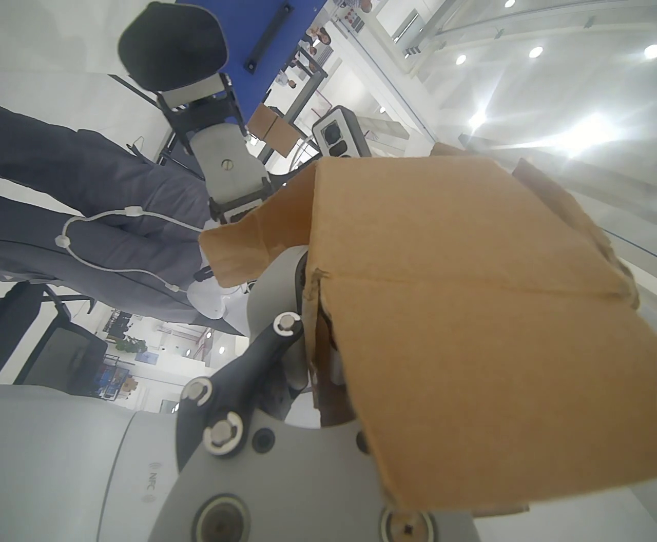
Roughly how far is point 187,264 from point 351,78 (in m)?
6.260

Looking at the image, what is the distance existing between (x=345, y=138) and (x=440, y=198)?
0.440ft

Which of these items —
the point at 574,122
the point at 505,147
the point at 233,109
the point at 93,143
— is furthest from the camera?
the point at 505,147

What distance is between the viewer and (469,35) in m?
4.093

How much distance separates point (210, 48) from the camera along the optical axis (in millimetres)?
135

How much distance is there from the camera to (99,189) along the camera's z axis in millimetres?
613

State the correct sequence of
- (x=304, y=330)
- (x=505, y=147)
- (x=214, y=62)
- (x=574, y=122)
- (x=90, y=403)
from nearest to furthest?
(x=304, y=330)
(x=214, y=62)
(x=90, y=403)
(x=574, y=122)
(x=505, y=147)

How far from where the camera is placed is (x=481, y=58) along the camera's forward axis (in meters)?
4.090

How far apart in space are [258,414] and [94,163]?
2.748 ft

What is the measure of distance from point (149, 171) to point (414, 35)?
6.585 m

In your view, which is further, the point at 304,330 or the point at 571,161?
the point at 571,161

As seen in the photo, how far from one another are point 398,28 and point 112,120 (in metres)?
5.649

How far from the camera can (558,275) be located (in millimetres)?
78

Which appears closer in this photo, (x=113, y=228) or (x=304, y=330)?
(x=304, y=330)

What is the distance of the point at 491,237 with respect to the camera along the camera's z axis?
0.088 m

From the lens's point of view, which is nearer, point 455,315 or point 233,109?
point 455,315

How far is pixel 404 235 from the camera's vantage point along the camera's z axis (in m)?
0.086

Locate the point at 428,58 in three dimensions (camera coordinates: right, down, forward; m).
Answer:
(2.194, -4.248, 4.659)

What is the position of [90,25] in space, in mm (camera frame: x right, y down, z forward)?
(-230, -246, 210)

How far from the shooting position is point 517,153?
3.880 meters

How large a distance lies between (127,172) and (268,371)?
2.660ft

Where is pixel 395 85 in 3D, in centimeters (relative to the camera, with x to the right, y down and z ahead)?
(144.0, -349.4, 449.5)

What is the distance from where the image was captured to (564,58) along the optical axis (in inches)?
120.14
